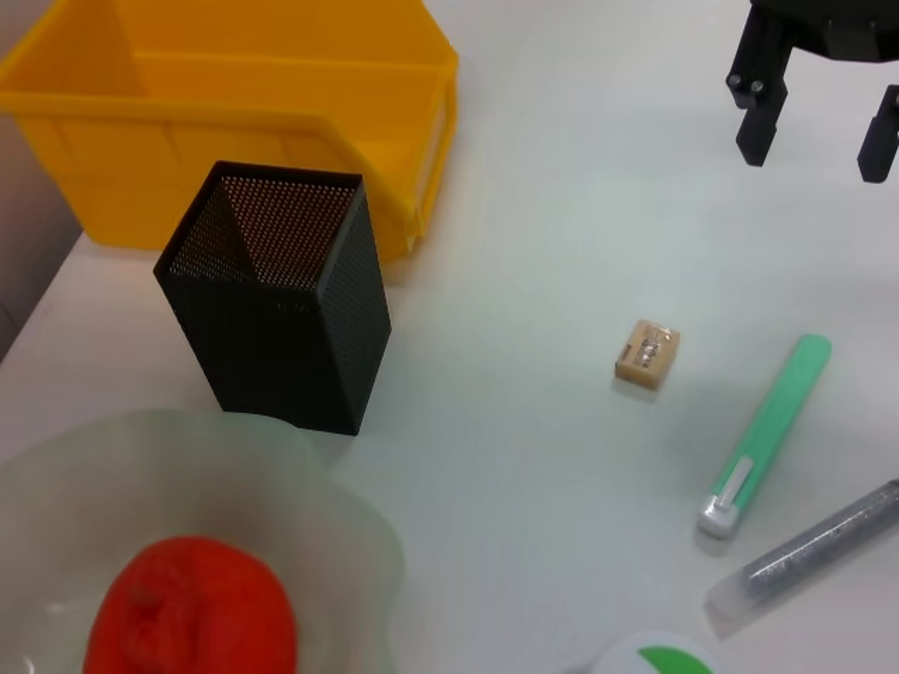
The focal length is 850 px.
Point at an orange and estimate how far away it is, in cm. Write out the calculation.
Pixel: (190, 618)
Edge pixels: (103, 605), (290, 605)
Size in the image = 290 - 103 = 187 px
Actual size ≈ 7.0 cm
Depth = focal length * actual size / size in the image = 850 * 7.0 / 187 = 31.8 cm
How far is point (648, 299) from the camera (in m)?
0.466
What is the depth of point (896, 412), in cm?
41.0
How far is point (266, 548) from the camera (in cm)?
37.3
